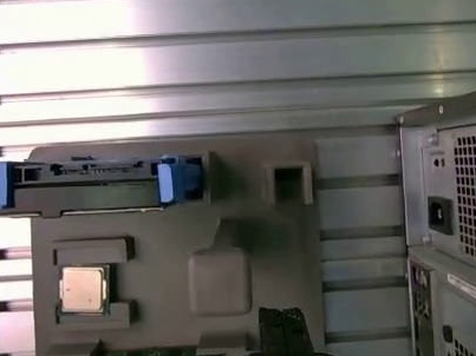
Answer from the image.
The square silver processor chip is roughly 1.3 inches across.
